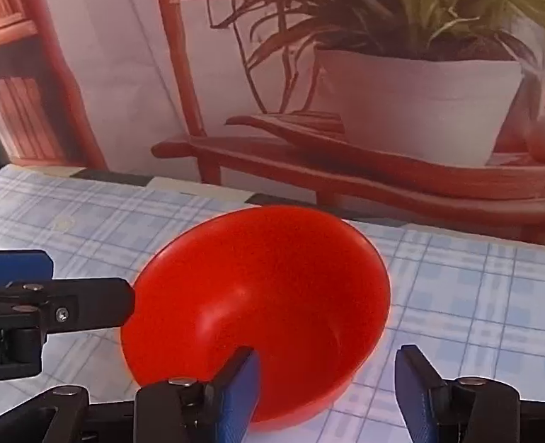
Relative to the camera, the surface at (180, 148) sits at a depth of 49.2 centimeters.
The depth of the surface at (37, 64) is 47.6 centimeters.
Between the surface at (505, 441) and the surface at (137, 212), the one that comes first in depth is the surface at (505, 441).
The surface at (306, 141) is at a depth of 42.3 centimeters.
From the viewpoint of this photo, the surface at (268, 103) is 41.5 centimeters away.
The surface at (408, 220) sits 41.8 centimeters from the camera.
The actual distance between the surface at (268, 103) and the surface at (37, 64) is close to 24.8 centimeters.
